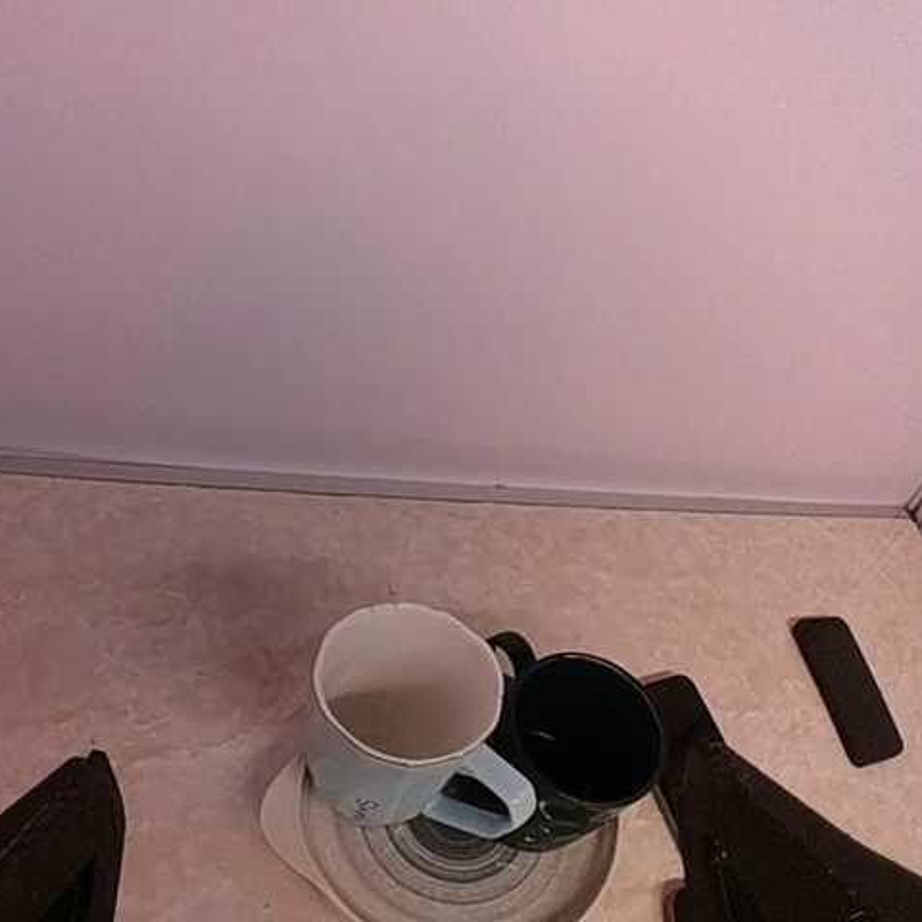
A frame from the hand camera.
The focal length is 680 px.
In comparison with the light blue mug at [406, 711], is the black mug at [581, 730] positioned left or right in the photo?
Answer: right
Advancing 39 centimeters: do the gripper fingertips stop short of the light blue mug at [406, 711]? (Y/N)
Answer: N
